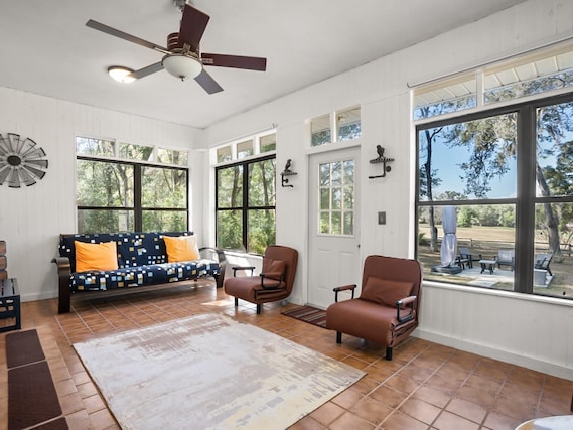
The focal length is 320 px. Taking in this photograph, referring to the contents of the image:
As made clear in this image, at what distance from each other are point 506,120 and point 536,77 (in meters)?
0.39

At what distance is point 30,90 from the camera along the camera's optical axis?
181 inches

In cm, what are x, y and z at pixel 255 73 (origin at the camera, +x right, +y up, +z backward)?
(-38, 174, -394)

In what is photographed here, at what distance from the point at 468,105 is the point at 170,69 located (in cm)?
269

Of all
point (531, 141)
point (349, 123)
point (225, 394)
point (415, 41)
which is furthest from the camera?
point (349, 123)

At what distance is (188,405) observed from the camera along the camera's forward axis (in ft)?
6.93

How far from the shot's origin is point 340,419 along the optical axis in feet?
6.47

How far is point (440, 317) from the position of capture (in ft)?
10.2

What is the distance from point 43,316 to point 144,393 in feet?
8.48

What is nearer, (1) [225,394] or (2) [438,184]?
(1) [225,394]

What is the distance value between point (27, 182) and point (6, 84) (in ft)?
4.36

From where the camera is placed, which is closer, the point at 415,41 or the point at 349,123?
the point at 415,41

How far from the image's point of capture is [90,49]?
342cm

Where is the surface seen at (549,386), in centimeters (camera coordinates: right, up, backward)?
(194, -126, -232)

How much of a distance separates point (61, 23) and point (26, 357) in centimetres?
296

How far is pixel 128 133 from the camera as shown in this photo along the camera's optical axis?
5615 millimetres

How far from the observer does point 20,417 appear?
1.98m

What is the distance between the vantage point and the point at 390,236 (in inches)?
137

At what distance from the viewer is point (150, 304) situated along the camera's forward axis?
4564 millimetres

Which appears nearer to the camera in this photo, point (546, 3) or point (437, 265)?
point (546, 3)

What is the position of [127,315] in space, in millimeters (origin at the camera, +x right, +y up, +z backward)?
(-1974, -1252, -4046)

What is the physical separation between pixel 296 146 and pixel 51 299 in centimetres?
421

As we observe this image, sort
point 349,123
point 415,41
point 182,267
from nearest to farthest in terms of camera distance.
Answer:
point 415,41 < point 349,123 < point 182,267
